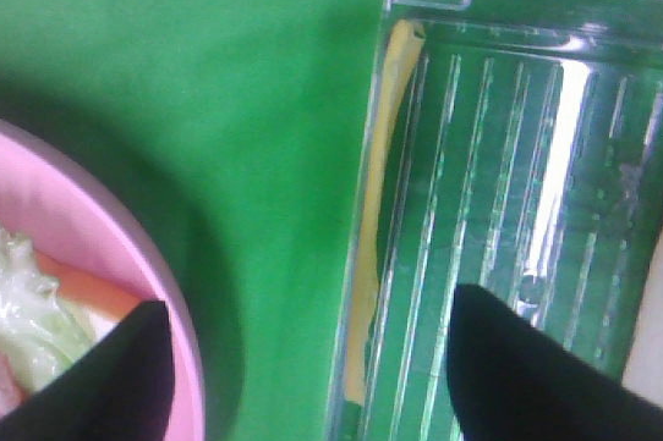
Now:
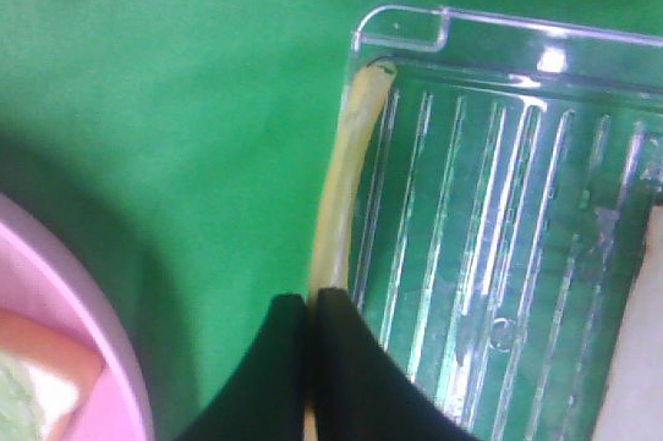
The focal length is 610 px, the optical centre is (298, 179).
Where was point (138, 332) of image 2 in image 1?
[186, 287]
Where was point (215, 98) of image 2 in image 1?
[256, 65]
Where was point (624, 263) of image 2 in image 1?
[649, 218]
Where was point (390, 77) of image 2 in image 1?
[420, 41]
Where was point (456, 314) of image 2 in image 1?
[486, 269]
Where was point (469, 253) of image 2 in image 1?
[497, 211]
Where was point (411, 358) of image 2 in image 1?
[443, 311]
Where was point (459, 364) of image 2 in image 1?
hidden
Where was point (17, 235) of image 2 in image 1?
[81, 188]
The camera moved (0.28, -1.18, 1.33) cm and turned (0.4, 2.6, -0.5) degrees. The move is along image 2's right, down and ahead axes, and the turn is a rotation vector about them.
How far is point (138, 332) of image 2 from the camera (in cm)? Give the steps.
Same point in image 1: (186, 287)
Lens distortion: small
With the camera's turn undone = (186, 287) rotated by (-0.4, -2.6, 0.5) degrees = (156, 291)
Disparity in y = 291 - 332 = -41 px
Pixels from centre = 291 - 179 = 112 px
Depth = (focal length * move down - pixels from centre * move ahead) / disparity = (610 * (-1.18) - 112 * 1.33) / (-41) = (-719.8 - 148.96) / (-41) = -868.76 / (-41) = 21.2 cm
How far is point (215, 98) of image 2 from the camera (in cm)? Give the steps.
Same point in image 1: (256, 65)
Lens distortion: small
With the camera's turn undone = (256, 65) rotated by (-0.4, -2.6, 0.5) degrees = (229, 68)
Disparity in y = 68 - 98 = -30 px
Pixels from centre = 68 - 179 = -111 px
Depth = (focal length * move down - pixels from centre * move ahead) / disparity = (610 * (-1.18) - (-111) * 1.33) / (-30) = (-719.8 - (-147.63)) / (-30) = -572.17 / (-30) = 19.1 cm
